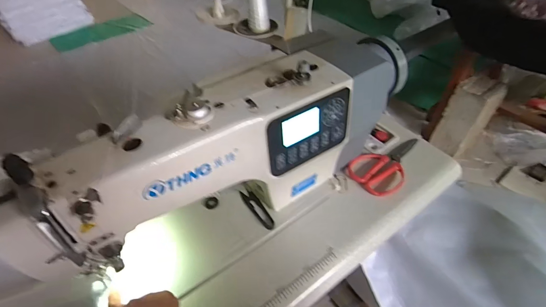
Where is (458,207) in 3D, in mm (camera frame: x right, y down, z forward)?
(441, 127, 761)

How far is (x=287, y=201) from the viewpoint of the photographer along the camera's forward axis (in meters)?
0.560

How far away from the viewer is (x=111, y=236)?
0.368 meters

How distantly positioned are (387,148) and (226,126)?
1.322ft

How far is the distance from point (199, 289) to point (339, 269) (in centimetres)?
21.5

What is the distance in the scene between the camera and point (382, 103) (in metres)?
0.576

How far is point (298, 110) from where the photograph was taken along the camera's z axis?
16.48 inches

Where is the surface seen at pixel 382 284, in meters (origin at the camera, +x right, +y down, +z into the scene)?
(0.252, 0.302, 0.744)

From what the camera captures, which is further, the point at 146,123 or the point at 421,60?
the point at 421,60

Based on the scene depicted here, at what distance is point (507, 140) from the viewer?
1.590m

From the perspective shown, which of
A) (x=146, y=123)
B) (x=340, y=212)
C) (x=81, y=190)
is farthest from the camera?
(x=340, y=212)

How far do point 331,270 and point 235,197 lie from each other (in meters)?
0.202

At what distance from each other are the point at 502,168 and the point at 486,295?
3.765ft

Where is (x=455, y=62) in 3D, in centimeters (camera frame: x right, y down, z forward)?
(85.3, -42.7, 147.1)

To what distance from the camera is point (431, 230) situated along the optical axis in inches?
29.32

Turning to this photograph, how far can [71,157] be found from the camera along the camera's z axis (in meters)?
0.341

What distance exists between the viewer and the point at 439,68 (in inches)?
64.35

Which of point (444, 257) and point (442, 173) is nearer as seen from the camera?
point (442, 173)

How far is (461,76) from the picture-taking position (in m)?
1.434

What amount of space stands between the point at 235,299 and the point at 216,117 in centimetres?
26.2

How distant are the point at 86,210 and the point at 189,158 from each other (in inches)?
4.52

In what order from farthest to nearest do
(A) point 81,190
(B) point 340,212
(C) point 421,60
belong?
(C) point 421,60, (B) point 340,212, (A) point 81,190

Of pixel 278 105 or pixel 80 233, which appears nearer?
pixel 80 233
